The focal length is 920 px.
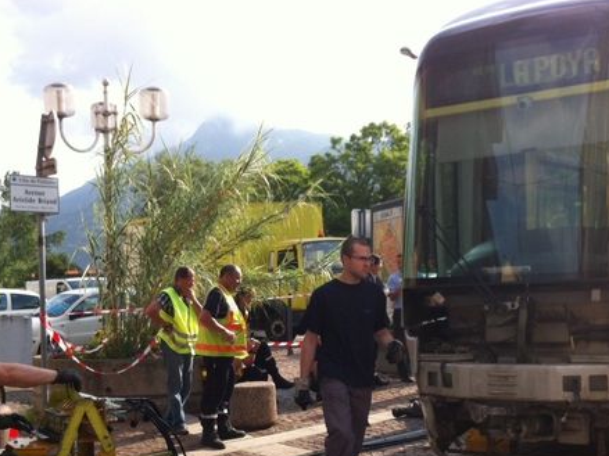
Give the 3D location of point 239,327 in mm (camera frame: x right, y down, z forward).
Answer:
(-660, 1012, 9299)

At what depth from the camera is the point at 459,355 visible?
6346mm

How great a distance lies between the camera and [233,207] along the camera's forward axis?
40.8 feet

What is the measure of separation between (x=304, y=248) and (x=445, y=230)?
11.2 metres

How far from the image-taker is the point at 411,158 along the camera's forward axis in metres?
6.99

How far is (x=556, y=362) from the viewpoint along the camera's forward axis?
5.79 meters

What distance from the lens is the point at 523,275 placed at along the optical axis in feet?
20.4

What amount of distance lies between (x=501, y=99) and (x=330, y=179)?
42304 mm

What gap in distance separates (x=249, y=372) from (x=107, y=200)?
288 centimetres

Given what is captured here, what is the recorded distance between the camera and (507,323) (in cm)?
618

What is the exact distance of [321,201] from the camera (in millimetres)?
16396

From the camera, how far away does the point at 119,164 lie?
12.2 meters

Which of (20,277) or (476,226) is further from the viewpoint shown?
(20,277)

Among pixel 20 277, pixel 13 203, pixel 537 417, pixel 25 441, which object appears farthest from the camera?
pixel 20 277

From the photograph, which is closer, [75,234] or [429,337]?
[429,337]

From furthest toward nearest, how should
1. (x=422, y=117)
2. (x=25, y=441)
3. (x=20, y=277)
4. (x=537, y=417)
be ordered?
(x=20, y=277) > (x=422, y=117) > (x=537, y=417) > (x=25, y=441)

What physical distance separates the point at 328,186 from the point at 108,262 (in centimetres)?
3705

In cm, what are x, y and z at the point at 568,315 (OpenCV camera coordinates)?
(173, 57, 597)

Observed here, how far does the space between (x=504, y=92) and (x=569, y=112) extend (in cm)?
53

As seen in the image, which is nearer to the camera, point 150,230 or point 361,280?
point 361,280

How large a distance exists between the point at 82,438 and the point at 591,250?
3440 millimetres

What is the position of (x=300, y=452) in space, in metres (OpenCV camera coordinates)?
(-0.04, 2.08, 8.46)

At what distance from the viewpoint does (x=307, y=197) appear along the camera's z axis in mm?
13940
